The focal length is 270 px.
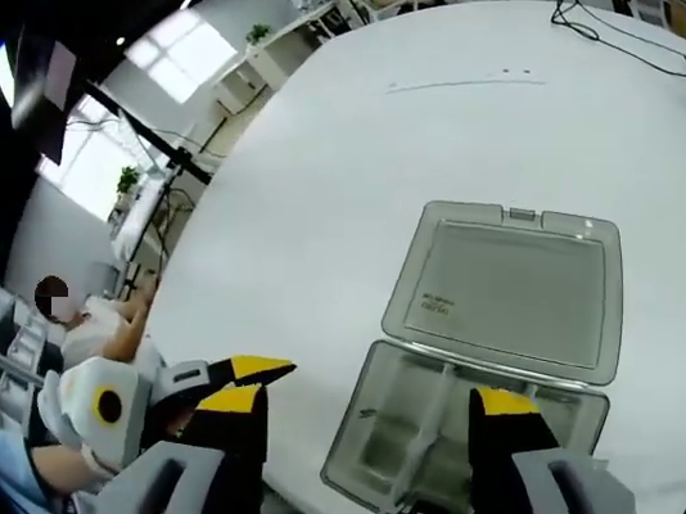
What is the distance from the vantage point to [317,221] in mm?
325

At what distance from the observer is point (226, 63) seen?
11.746ft

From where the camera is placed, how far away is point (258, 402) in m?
0.092

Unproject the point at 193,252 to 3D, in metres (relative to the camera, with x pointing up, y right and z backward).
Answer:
(0.012, -0.314, -0.508)

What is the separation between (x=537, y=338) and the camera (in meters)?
0.130

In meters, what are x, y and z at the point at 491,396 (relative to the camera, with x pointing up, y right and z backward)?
(-0.055, 0.058, -0.086)

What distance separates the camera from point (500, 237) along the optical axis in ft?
0.571

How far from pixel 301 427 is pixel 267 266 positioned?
200 mm

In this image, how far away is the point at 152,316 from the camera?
0.534m

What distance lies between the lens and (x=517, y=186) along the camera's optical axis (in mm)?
207

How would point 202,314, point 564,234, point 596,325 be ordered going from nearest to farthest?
point 596,325 < point 564,234 < point 202,314

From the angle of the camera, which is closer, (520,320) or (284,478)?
(520,320)

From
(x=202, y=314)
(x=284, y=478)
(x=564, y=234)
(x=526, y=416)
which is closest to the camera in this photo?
(x=526, y=416)

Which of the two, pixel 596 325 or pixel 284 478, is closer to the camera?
pixel 596 325

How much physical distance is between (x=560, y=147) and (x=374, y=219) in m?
0.218

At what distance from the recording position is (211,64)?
11.193 feet

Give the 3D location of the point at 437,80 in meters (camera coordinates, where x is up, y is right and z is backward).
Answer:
(0.280, 0.140, -0.342)

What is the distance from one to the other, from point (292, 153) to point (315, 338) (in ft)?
1.087

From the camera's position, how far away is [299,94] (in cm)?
60.7

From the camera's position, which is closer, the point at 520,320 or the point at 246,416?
the point at 246,416

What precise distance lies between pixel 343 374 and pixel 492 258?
155 mm

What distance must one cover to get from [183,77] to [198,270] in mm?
4742

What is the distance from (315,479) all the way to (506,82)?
51.8 cm
